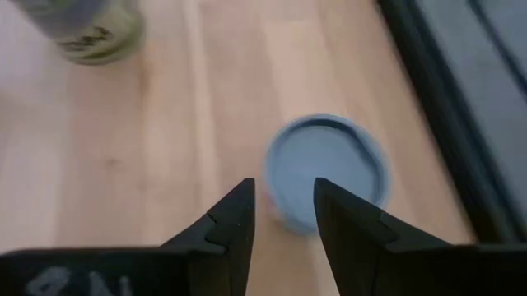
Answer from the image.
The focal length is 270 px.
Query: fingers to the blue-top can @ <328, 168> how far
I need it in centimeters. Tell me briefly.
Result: 4.8 centimetres in a straight line.
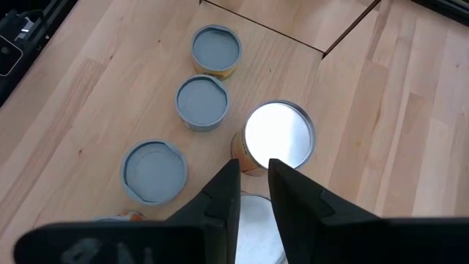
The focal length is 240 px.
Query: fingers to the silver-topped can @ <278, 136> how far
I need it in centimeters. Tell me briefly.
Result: 11.2 centimetres in a straight line.
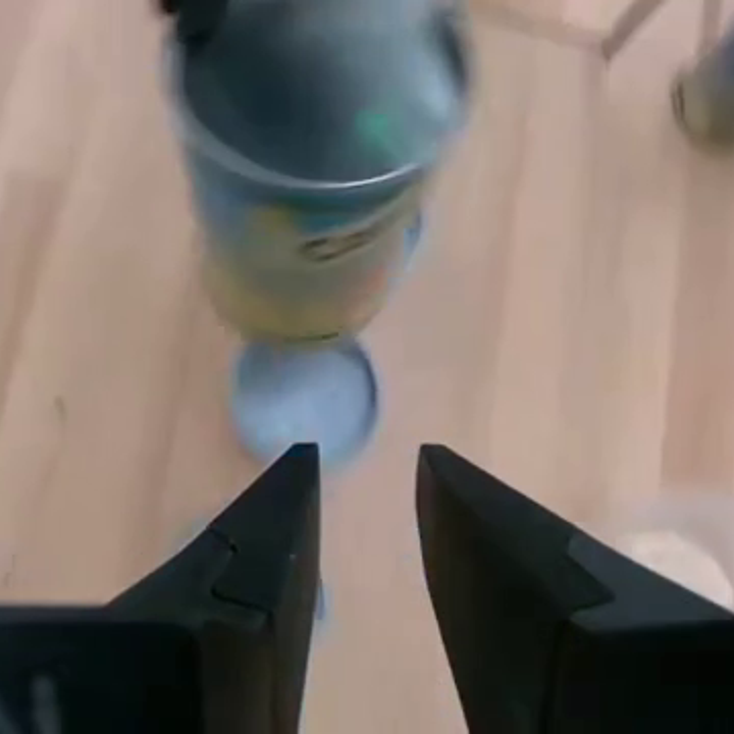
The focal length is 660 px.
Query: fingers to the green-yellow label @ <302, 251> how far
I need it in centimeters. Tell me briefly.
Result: 6.1 centimetres in a straight line.
